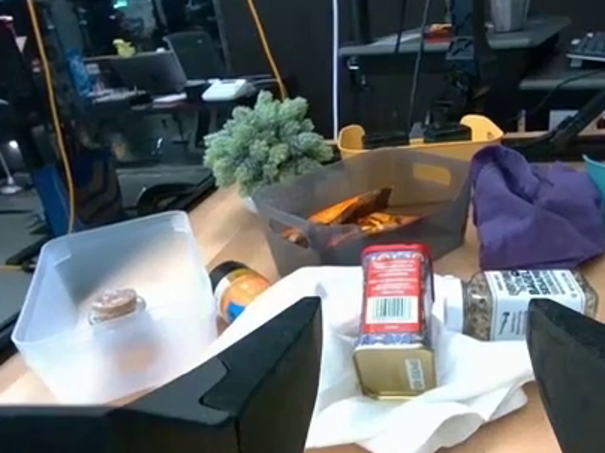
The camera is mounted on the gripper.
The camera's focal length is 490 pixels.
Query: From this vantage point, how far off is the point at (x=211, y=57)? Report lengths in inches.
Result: about 121.1 inches
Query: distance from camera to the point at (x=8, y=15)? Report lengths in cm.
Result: about 211.7 centimetres
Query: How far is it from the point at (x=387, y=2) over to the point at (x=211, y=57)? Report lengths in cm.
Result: about 209.8 centimetres
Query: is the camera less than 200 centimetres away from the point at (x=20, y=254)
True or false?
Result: false
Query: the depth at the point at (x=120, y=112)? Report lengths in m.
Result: about 2.288 metres
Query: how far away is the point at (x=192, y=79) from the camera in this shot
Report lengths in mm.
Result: about 2508 millimetres
